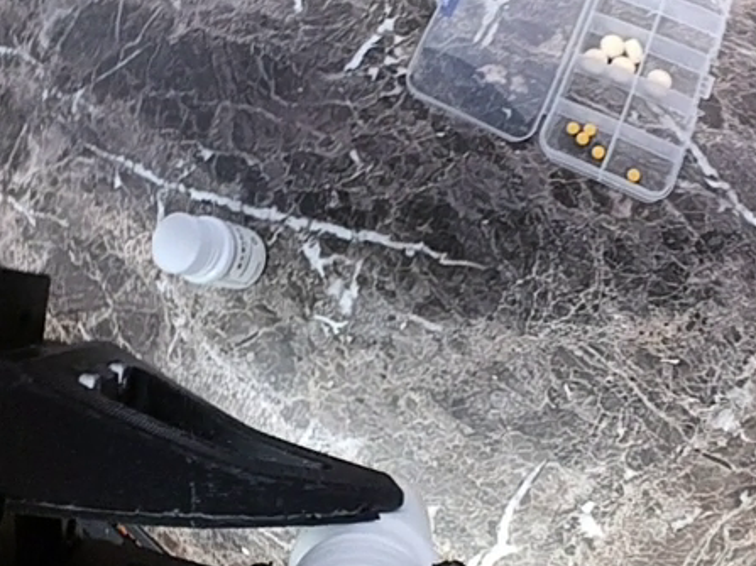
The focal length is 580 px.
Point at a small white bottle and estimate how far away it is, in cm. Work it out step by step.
Pixel: (205, 250)
Opposite edges: (204, 285), (213, 218)
Size in the image = sqrt((213 - 204)^2 + (285 - 218)^2) = 68 px
Physical size ≈ 3.3 cm
Distance = focal length * physical size / size in the image = 580 * 3.3 / 68 = 28.1 cm
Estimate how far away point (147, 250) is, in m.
0.339
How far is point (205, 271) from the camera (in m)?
0.268
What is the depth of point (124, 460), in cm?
8.1
